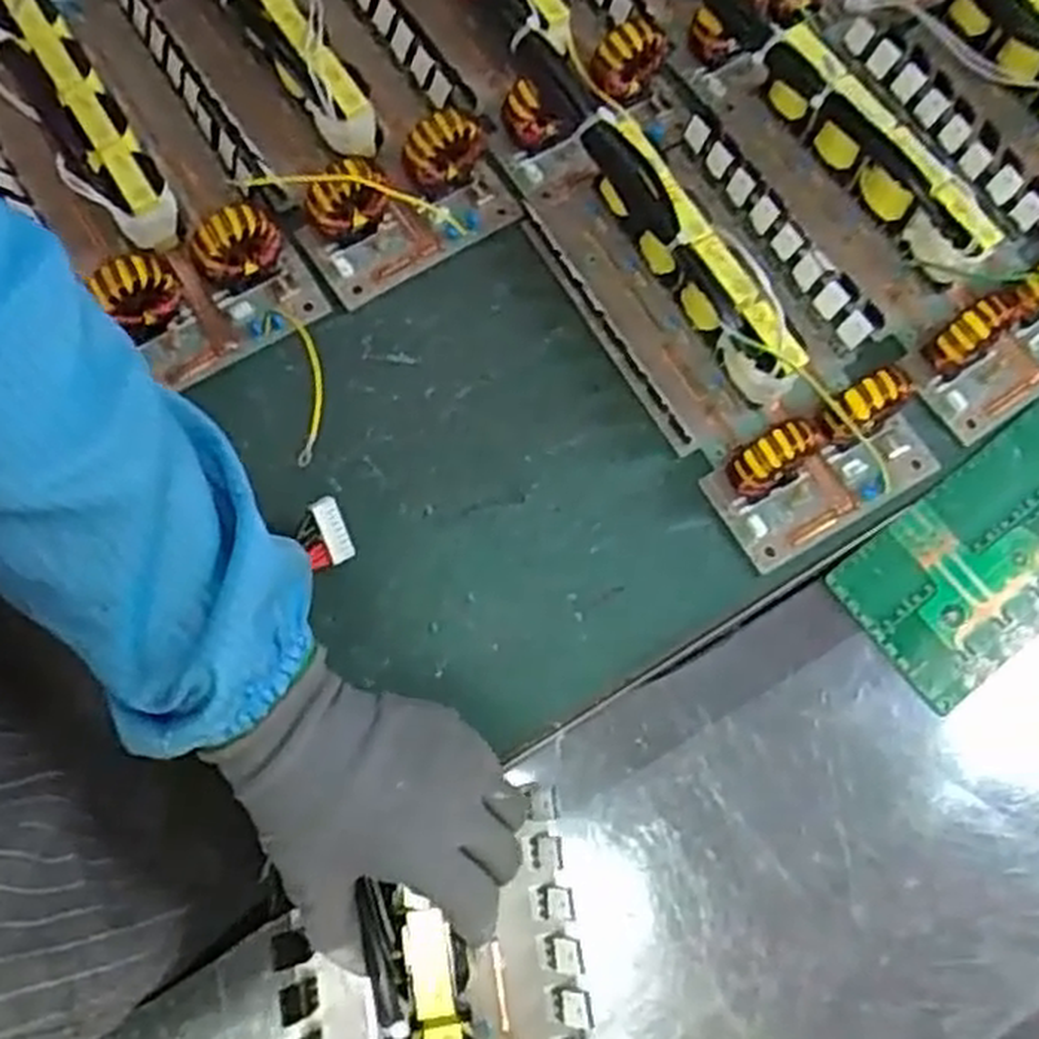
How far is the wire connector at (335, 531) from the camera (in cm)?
53.9
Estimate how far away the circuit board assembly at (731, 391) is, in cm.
57.9
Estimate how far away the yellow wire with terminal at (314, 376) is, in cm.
54.3
